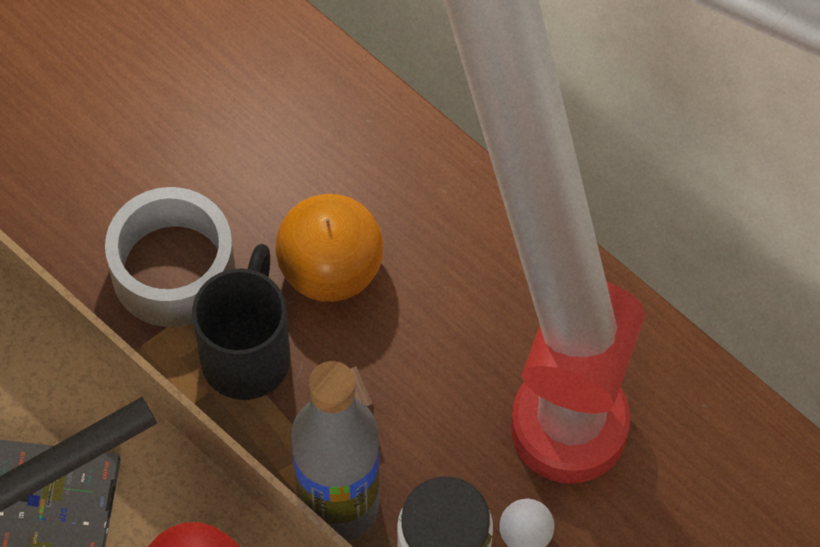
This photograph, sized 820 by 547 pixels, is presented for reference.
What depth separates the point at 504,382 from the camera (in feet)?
6.127

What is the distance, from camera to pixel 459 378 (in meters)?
1.869

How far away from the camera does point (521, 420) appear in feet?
5.962

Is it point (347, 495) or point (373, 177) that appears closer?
point (347, 495)

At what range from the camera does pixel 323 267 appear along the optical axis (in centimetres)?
183.6

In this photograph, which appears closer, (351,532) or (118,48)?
(351,532)

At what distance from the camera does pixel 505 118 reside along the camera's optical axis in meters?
1.409

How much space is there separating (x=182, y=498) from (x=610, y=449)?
317 mm

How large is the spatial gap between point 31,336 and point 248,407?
17.6 cm

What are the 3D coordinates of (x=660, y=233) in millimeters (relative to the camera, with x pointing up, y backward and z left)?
(34, -2125, -215)

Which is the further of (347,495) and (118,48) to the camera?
(118,48)

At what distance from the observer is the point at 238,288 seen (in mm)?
1832

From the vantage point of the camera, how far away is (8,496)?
1.686m

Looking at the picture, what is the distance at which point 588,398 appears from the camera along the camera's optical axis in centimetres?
169.2

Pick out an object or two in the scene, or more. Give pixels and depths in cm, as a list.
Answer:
- mug (242, 326): 187.9 cm
- ball (526, 524): 177.8 cm

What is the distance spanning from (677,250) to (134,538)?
57.5cm

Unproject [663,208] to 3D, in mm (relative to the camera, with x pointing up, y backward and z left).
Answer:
(55, -2086, -214)

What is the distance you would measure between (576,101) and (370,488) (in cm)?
46.7
